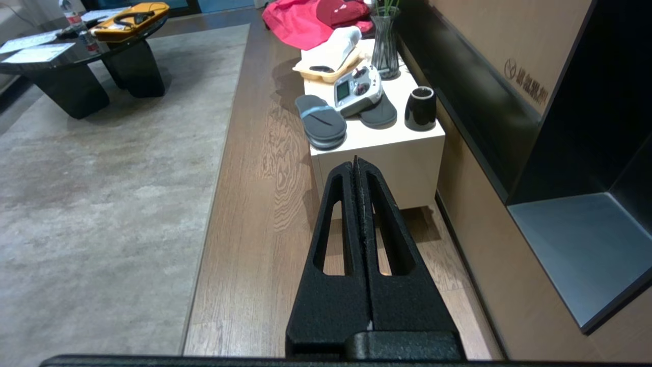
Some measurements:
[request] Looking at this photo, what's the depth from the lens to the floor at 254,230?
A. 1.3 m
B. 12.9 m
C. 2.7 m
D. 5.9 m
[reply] A.
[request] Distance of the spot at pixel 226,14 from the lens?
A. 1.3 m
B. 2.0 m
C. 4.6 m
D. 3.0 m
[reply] D.
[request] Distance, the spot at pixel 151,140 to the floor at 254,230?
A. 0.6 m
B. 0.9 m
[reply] B.
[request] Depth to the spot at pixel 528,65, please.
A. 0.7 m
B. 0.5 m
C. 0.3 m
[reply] A.
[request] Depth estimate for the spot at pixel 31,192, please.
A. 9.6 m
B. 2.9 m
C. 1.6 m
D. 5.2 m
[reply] C.
